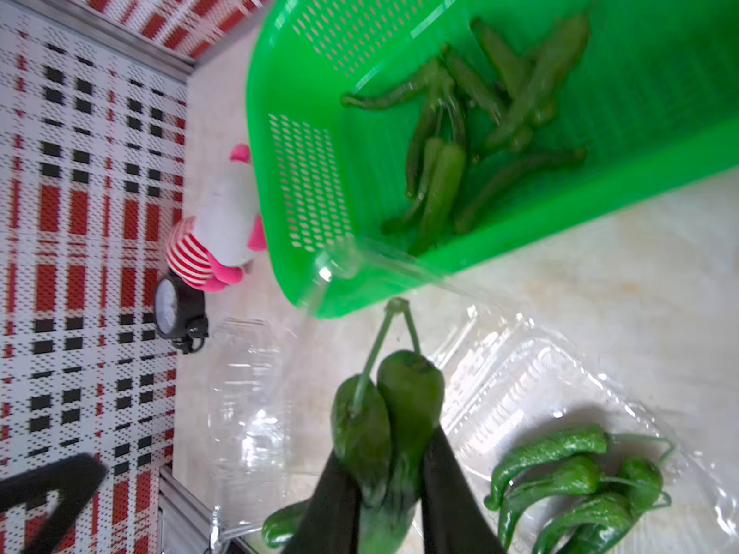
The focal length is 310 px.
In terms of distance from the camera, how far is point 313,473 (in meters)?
0.377

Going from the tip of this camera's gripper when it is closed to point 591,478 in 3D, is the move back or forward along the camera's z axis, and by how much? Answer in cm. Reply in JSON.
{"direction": "forward", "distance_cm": 9.3}

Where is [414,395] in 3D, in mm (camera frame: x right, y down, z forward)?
(12, 29, 81)

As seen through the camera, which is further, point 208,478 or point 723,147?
point 208,478

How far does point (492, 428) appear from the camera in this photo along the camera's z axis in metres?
0.253

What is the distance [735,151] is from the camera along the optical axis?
112mm

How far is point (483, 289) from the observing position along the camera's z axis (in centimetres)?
26.0

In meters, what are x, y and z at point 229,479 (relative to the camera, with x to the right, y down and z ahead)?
(-0.210, 0.287, 0.486)

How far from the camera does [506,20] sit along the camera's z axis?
0.829 ft

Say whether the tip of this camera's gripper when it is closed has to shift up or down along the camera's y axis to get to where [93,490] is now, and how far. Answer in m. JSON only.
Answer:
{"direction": "down", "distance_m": 0.045}

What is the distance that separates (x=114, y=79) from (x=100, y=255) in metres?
0.298

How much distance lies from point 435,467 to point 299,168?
0.302 meters

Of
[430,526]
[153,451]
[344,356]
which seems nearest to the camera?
[430,526]

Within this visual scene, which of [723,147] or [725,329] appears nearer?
[723,147]

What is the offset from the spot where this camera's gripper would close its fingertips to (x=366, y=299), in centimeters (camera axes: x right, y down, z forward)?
(-0.7, -3.5, 12.1)

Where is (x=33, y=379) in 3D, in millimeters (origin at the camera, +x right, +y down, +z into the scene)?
(-517, 147, 511)

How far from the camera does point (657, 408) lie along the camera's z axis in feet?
0.622

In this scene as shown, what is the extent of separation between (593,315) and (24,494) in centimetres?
32.1

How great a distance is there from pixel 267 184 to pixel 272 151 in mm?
35

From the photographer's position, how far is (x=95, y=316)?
1.869 feet

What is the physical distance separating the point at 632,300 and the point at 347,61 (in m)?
0.323

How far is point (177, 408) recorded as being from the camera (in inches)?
23.93

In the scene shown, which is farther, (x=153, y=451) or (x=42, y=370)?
(x=153, y=451)

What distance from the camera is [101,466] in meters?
0.158

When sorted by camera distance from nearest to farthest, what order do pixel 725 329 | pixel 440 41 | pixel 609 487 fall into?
pixel 725 329, pixel 609 487, pixel 440 41

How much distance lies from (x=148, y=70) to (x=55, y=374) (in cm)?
53.2

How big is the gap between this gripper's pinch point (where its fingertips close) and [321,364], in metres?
0.291
